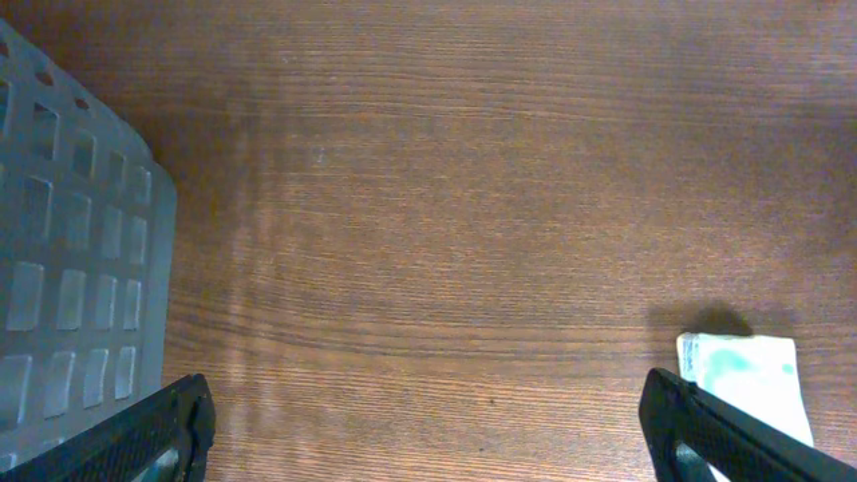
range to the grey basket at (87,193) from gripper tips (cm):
21.7
